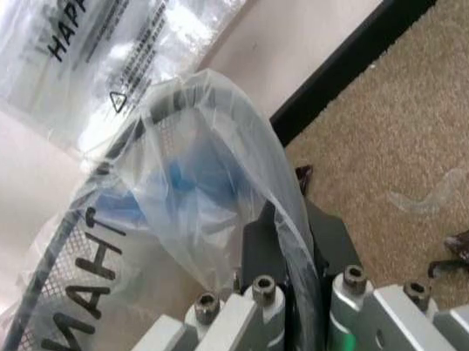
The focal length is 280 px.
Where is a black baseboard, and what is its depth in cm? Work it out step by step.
Pixel: (294, 115)
Endpoints: (337, 50), (360, 73)
Apparent span = √((360 − 337)² + (73 − 50)²) = 33 px
Real span ≈ 4.7 cm
Distance from the camera = focal length × real span ÷ apparent span = 280 × 4.7 ÷ 33 = 39.9 cm
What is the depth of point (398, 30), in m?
0.371
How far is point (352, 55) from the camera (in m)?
0.387
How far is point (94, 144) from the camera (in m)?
0.327
